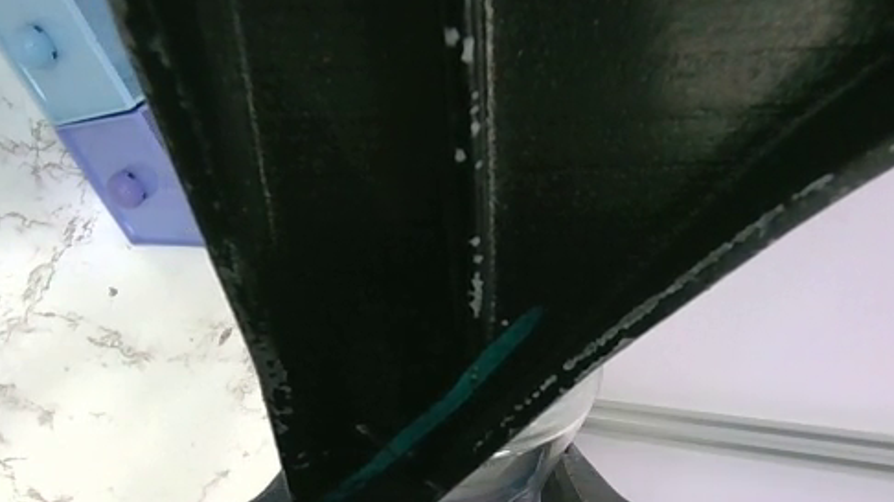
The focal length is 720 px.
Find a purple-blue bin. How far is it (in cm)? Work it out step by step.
Pixel: (118, 151)
Edges: (103, 118), (155, 244)
Span in pixels = √((155 − 103)² + (244 − 118)²) = 136 px
Actual span ≈ 7.3 cm
Distance = focal length × actual span ÷ span in pixels = 720 × 7.3 ÷ 136 = 38.6 cm
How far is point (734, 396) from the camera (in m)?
0.71
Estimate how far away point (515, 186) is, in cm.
6.7
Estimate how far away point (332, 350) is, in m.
0.08
